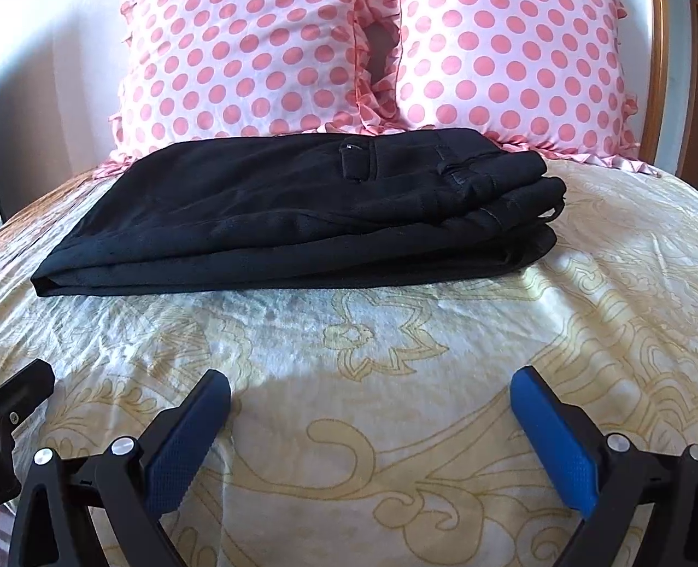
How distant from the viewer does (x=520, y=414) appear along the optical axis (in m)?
0.092

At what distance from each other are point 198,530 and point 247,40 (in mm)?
520

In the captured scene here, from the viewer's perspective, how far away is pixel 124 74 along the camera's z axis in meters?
0.477

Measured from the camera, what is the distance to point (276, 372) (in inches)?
4.80

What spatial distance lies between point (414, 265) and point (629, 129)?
0.601 meters

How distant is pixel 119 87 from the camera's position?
45.9 centimetres

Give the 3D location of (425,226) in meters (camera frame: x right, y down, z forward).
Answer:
(0.033, -0.025, 0.144)

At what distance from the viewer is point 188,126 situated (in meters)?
0.418

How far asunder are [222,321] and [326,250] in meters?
0.057

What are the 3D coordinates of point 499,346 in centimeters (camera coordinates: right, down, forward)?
(6.0, 2.6, 12.4)

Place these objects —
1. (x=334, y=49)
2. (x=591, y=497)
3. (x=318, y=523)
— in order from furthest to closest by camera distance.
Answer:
(x=334, y=49)
(x=318, y=523)
(x=591, y=497)

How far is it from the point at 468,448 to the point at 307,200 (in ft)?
0.505

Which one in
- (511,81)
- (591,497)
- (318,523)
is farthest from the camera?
(511,81)

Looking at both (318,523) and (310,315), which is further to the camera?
(310,315)

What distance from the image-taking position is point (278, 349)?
0.131m

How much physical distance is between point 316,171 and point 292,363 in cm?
14.6

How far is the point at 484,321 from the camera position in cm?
13.8

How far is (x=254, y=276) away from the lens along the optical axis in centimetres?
15.0

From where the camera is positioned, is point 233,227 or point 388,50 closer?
point 233,227

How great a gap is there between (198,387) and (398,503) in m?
0.068

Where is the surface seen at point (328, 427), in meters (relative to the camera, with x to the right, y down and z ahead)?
(-0.007, 0.046, 0.101)

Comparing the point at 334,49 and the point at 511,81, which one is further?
the point at 334,49

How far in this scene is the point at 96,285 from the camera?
0.158 meters
